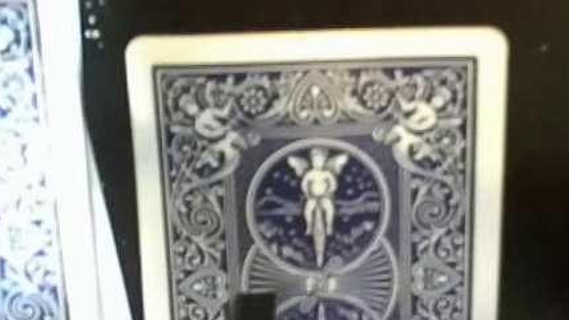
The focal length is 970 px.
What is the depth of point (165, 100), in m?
0.166
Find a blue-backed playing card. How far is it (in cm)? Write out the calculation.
Location: (318, 138)
Edge pixels: (142, 264), (497, 264)
Span in pixels = 497 - 142 = 355 px
Physical span ≈ 6.4 cm
Distance = focal length * physical span / span in pixels = 970 * 6.4 / 355 = 17.5 cm
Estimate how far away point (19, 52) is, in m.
0.156
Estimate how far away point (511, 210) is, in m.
0.173
